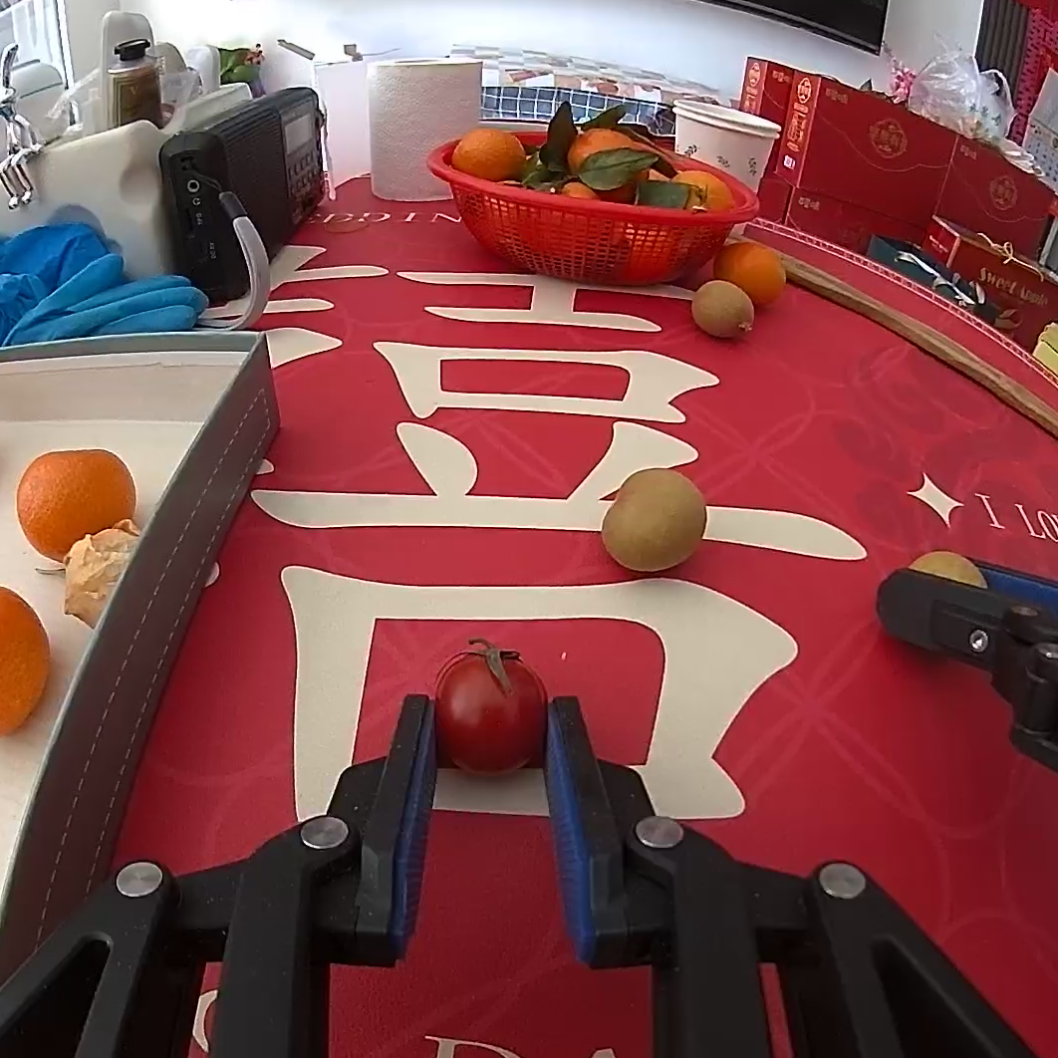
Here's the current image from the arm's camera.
Q: If y grows downward from the top of the photo, does the small red tomato at <489, 716> have a smaller y than the loose brown kiwi-like fruit at <654, 519>?
A: No.
Q: Mirror the photo across its vertical centre line. From the loose brown kiwi-like fruit at <654, 519>, which way is the small red tomato at <489, 716> now, left or right?
A: Right.
Q: To crop this photo so the small red tomato at <489, 716> is cut out but the loose brown kiwi-like fruit at <654, 519> stays in, which side should be trimmed: right or left?
A: Left.
